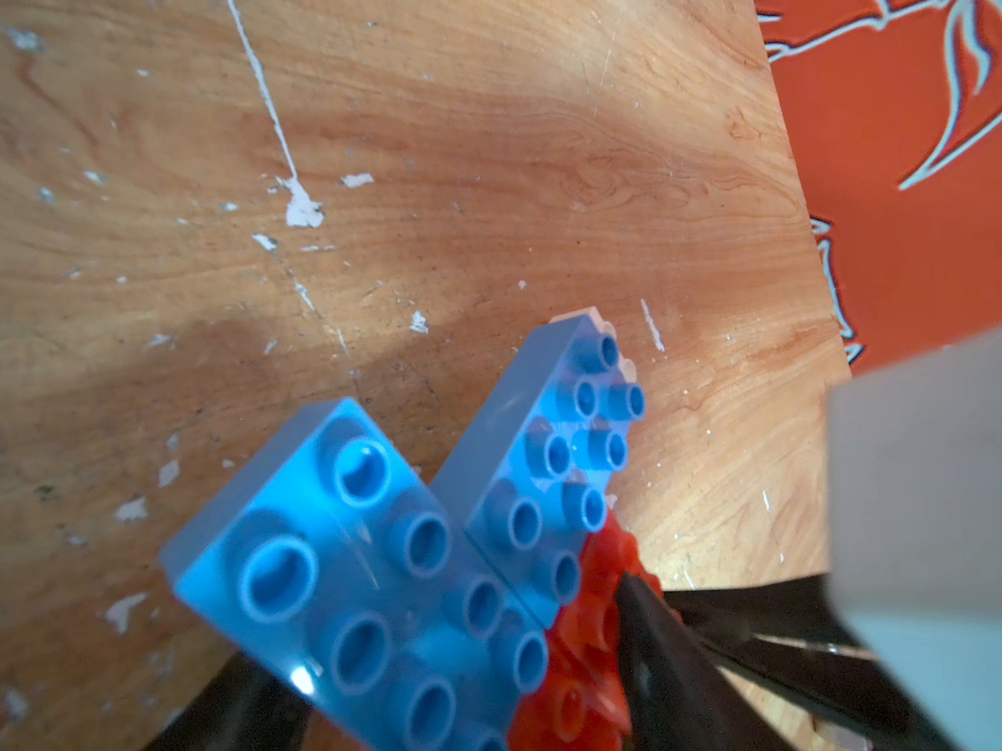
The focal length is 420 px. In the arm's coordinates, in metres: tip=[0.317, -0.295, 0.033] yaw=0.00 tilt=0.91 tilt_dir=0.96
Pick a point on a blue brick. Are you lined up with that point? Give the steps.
Blue brick: pixel (538, 455)
Spot straight below the gripper: (404, 584)
Error right in the image ≈ 0.007 m
Error up in the image ≈ 0.030 m
Image right, in the arm's axes = (cos(yaw), sin(yaw)) = (cos(0.00), sin(0.00)) = (1.000, 0.000)
Image up, in the arm's axes = (-sin(yaw), cos(yaw)) = (0.000, 1.000)
Move = error right × image right + error up × image up = 0.007 × (1.000, 0.000) + 0.030 × (0.000, 1.000) = (0.007, 0.030) m
Target = tip + move = (0.317, -0.295) + (0.007, 0.030) = (0.324, -0.265) m
Length of the move = √(0.007² + 0.030²) = 0.031 m
Lined up (within 0.02 m)? 0.031 ≥ 0.02, so no
